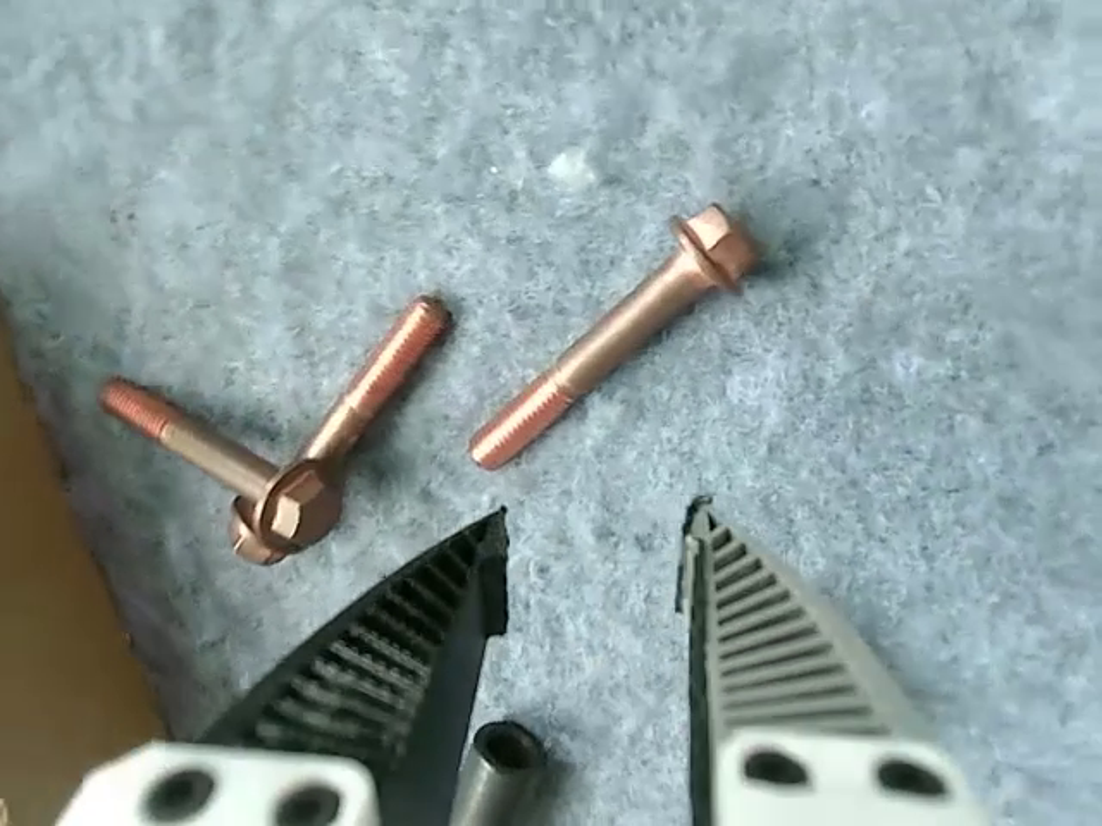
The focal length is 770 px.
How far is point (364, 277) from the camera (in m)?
0.18
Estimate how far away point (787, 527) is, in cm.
16.6
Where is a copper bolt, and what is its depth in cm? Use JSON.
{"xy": [717, 253], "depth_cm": 14.8}
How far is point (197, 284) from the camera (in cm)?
19.4
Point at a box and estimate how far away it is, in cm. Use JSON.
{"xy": [78, 706], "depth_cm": 19.5}
